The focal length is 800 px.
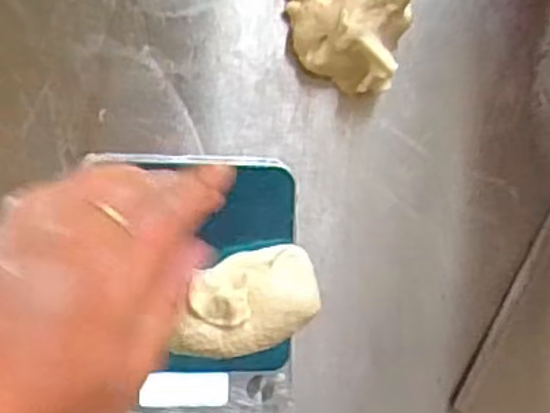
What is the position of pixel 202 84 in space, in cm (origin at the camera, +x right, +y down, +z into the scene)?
(-3.8, -6.4, 41.9)

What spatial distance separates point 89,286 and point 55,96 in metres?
0.165

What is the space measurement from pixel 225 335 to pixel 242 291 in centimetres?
2.0

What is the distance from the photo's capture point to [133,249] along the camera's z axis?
10.78 inches

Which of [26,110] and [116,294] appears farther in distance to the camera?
[26,110]

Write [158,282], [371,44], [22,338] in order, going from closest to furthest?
[22,338] < [158,282] < [371,44]

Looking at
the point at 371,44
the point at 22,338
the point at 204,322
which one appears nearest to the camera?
the point at 22,338

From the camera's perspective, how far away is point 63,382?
261mm

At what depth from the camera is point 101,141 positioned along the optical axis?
405 millimetres

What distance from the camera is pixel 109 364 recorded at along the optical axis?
10.63 inches

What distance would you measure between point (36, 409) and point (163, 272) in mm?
64

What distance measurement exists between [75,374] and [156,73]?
0.189 metres

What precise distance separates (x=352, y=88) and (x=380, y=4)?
0.044 m

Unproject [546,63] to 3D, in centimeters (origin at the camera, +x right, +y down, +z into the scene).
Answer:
(19.0, -10.0, 56.6)

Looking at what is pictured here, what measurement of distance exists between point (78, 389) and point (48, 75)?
19.1cm

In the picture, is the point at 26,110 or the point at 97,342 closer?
the point at 97,342

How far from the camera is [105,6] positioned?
15.69 inches

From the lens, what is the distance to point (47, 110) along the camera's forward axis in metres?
0.400

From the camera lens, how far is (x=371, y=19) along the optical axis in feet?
1.294

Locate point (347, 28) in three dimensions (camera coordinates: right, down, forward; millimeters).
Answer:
(35, -87, 389)

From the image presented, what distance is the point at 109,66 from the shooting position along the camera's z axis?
1.319 feet

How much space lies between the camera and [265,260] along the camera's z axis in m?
0.359
